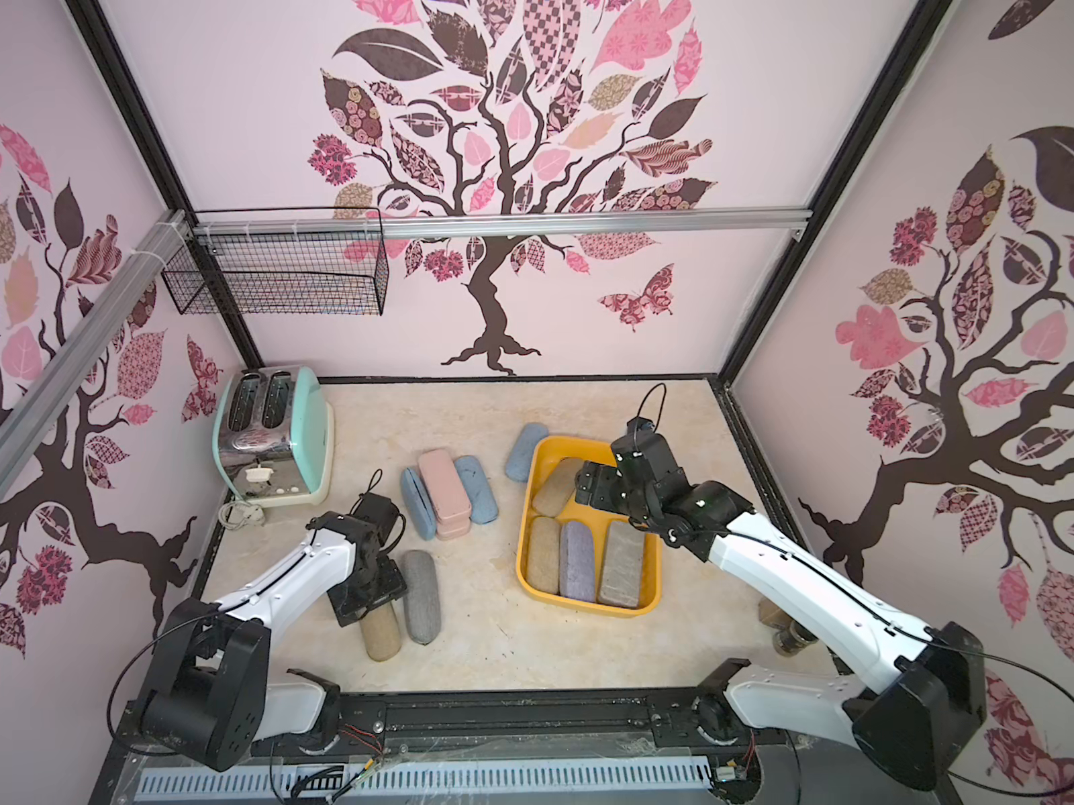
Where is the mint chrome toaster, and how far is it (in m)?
(272, 428), 0.896 m
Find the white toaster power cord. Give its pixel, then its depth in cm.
(233, 515), 99.0 cm
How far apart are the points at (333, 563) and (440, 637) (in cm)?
34.7
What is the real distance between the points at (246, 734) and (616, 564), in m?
0.639
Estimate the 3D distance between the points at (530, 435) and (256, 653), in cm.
75.3
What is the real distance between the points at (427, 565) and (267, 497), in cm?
37.4
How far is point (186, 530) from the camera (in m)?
0.949
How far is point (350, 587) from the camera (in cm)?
72.1
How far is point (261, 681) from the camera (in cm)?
45.0
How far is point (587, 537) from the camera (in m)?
0.918
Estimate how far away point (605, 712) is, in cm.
78.0
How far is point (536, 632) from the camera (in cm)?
85.0
